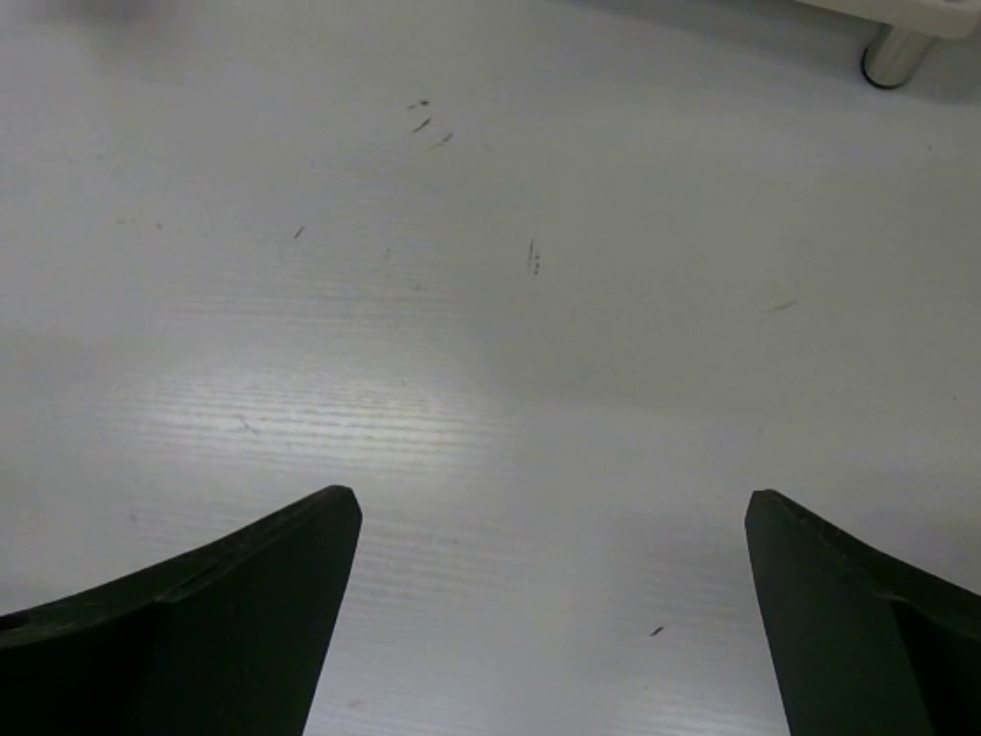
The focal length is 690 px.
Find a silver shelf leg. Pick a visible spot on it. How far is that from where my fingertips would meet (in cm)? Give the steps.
Where the fingertips would meet: pixel (549, 504), depth: about 14.9 cm
Silver shelf leg: pixel (897, 51), depth: about 30.3 cm
Ahead = object depth - fingertip depth = 30.3 - 14.9 = 15.4 cm
Right of the fingertips: about 14.9 cm
Down from the fingertips: about -18.1 cm
Total distance = sqrt(ahead^2 + right^2 + down^2) = sqrt(15.4^2 + 14.9^2 + (-18.1)^2) = 28.0 cm
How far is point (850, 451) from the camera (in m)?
0.316
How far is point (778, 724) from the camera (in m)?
0.309
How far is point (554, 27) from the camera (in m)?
0.338
